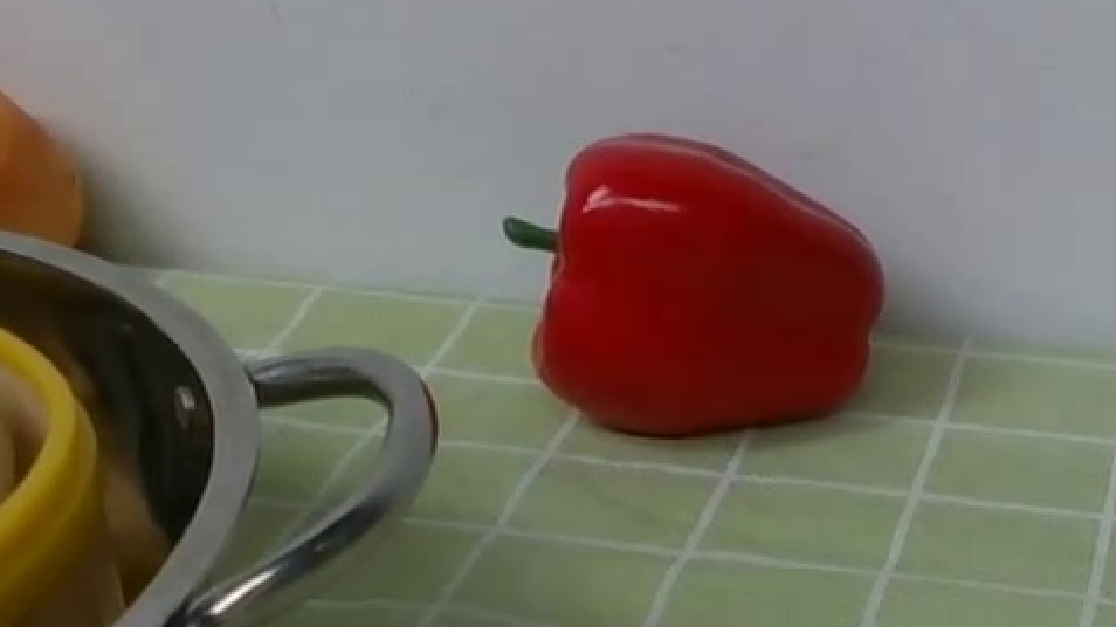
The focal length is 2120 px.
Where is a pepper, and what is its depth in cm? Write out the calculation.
Pixel: (712, 300)
Opposite edges: (545, 302), (874, 255)
Apparent span = sqrt((874 - 545)^2 + (302 - 255)^2) = 332 px
Actual span: about 8.7 cm
Depth = focal length * actual span / apparent span = 2120 * 8.7 / 332 = 55.6 cm
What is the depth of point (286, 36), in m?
0.60
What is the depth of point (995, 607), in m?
0.49
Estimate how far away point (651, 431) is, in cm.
55.3
